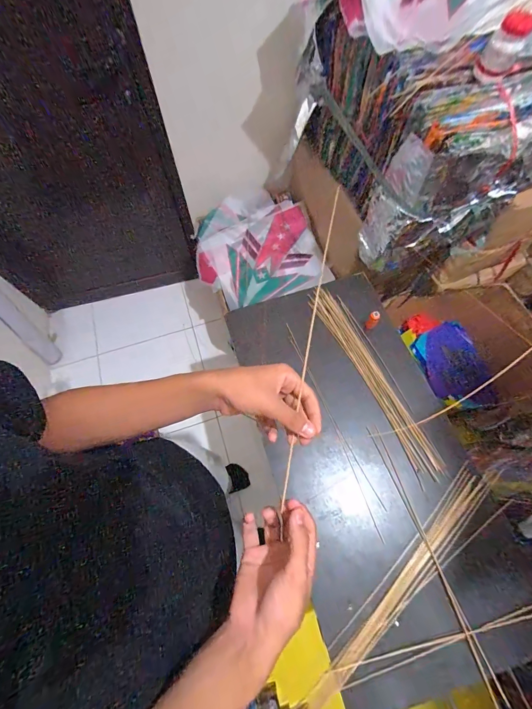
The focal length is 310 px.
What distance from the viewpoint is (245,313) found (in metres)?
0.820

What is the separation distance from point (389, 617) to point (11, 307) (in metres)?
1.892

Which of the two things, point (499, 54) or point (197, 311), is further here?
point (197, 311)

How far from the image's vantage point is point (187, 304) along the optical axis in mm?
1635

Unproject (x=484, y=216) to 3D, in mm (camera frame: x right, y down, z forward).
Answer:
(575, -368, 829)

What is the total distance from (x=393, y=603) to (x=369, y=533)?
109mm

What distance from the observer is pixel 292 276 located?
115.3 cm

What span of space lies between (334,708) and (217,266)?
5.578ft

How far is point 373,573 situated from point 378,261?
758 mm

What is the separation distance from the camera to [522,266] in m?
1.293

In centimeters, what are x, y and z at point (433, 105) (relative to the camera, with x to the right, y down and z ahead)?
(31.3, -47.3, 58.2)

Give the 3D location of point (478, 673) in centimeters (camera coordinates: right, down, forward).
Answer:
(33.5, 50.4, 52.3)

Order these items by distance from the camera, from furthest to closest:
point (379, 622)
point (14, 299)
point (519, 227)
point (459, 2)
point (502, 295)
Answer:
point (14, 299) > point (502, 295) > point (519, 227) > point (459, 2) > point (379, 622)

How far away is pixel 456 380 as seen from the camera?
4.269ft

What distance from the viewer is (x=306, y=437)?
36.7 cm

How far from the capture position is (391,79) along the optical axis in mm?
638

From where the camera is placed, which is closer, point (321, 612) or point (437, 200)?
point (321, 612)

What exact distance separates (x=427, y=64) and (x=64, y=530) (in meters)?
0.982

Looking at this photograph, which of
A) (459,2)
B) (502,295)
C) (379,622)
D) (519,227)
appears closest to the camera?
(379,622)

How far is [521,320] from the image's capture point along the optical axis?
119.1 centimetres

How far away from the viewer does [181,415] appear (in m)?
0.383

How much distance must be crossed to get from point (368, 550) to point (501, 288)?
1.114 metres

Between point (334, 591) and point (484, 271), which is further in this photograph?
point (484, 271)
